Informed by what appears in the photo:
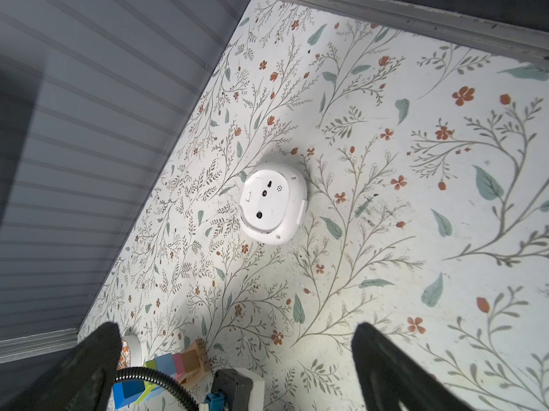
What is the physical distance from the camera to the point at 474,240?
0.798 feet

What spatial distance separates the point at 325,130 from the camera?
1.110ft

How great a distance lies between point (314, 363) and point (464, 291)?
171mm

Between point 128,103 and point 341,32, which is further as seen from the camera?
point 128,103

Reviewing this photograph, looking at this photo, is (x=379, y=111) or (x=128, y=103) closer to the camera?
(x=379, y=111)

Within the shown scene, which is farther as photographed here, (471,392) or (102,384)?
(471,392)

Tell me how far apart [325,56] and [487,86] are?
188mm

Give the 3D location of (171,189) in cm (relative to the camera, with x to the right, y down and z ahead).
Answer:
(-25.0, -3.6, 54.2)

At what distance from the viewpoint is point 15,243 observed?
49.3 cm

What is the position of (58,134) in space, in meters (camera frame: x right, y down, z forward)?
(-0.440, -0.135, 0.419)

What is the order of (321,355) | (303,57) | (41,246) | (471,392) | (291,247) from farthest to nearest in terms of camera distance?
1. (41,246)
2. (303,57)
3. (291,247)
4. (321,355)
5. (471,392)

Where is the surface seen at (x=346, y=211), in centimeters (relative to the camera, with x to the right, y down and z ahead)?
(8.4, 0.7, 30.7)

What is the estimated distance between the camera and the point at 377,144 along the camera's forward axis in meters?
0.300

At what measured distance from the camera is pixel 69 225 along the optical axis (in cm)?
54.9

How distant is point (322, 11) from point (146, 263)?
601 millimetres

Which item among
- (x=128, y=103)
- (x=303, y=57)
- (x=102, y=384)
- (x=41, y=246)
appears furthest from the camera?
(x=41, y=246)

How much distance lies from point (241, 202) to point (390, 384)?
0.944ft

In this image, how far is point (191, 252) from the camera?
46.5cm

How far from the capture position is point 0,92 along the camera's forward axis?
1.087 ft

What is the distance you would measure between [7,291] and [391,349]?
0.918 meters

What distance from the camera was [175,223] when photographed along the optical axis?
51.2cm

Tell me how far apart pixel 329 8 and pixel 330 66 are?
94 millimetres

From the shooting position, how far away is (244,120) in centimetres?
43.2
